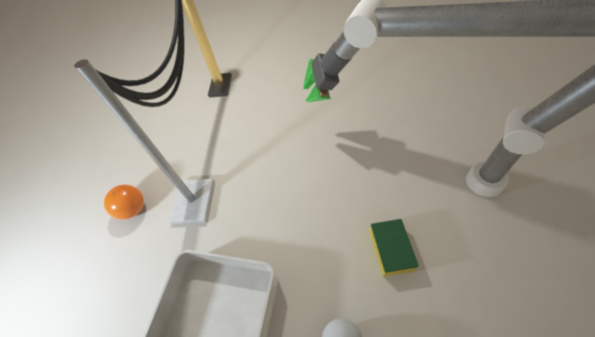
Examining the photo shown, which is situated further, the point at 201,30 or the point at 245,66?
the point at 245,66

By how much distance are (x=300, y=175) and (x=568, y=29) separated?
517mm

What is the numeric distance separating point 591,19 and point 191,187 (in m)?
0.735

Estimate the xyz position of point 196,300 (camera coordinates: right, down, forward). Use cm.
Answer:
(-19.7, 25.6, 57.9)

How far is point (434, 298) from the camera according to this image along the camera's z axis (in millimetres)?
542

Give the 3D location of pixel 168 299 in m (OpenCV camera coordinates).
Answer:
(-0.243, 0.247, 0.563)

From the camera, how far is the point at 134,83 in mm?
497

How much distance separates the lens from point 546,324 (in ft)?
1.648

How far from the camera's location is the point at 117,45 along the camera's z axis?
3.760 feet

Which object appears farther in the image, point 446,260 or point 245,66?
point 245,66

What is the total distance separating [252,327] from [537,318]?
49.3 cm

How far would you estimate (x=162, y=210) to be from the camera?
0.705 meters

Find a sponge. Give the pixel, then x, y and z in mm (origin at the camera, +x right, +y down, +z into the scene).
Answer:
(393,248), at (182, 151, 567)

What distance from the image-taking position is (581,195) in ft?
2.044

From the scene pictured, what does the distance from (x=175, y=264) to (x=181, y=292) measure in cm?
6.4

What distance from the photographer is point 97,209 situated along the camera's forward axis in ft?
2.383

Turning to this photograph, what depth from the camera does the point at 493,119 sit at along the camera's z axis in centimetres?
76.0

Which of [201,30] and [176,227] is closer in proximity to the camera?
[176,227]
